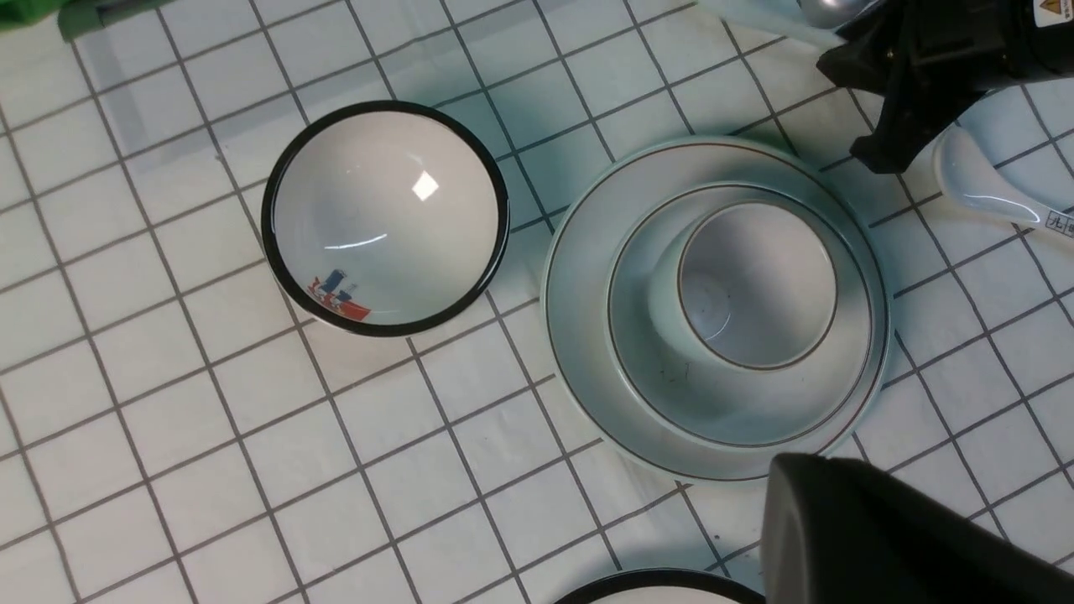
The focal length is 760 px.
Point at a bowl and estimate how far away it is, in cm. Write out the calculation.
Pixel: (386, 215)
Edges: (262, 218), (508, 218)
Size in the image = 508 - 262 = 246 px
Real size ~ 11.1 cm
Distance from the camera = focal length * real size / size in the image = 760 * 11.1 / 246 = 34.3 cm
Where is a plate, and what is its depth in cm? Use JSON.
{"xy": [691, 162], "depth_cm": 40.0}
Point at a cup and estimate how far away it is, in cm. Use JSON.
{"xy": [743, 290], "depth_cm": 37.6}
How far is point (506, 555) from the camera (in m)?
0.375
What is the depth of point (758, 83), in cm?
43.0
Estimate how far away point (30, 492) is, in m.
0.367
